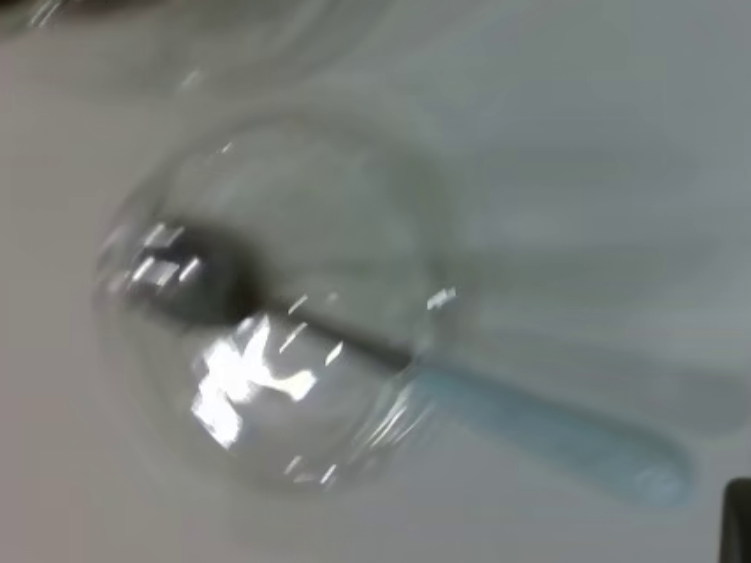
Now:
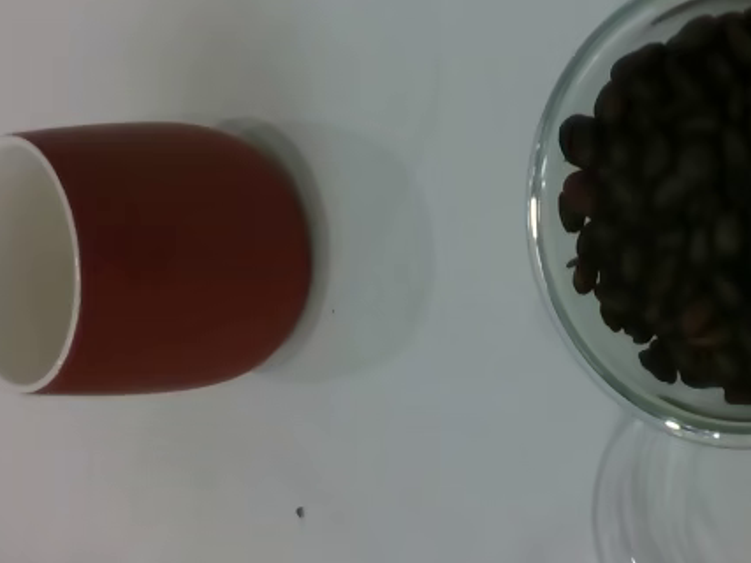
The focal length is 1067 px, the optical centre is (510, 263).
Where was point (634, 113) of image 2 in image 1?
out of view
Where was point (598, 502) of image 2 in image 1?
[93, 329]
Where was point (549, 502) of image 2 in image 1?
[44, 357]
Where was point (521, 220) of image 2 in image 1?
out of view
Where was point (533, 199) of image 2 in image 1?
out of view
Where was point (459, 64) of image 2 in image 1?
out of view
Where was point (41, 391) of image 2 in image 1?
out of view
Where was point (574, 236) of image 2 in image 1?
out of view
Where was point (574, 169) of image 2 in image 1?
out of view
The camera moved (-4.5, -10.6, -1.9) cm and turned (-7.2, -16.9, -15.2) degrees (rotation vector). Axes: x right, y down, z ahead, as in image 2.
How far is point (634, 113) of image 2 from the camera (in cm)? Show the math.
Match in image 1: out of view, so can't triangulate
Depth ≈ 21.6 cm
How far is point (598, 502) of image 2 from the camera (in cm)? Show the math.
Match in image 1: (93, 329)
Lens distortion: small
Corrected for the turn = (93, 329) rotated by (7.2, 16.9, 15.2) degrees = (437, 131)
Parallax in y = 131 − 502 = -371 px
Pixels from centre = 131 − 263 = -132 px
Depth = (focal length × move down − pixels from centre × move ahead) / parallax = (1067 × (-10.6) − (-132) × (-1.9)) / (-371) = (-11310.2 − 250.8) / (-371) = -11561 / (-371) = 31.2 cm
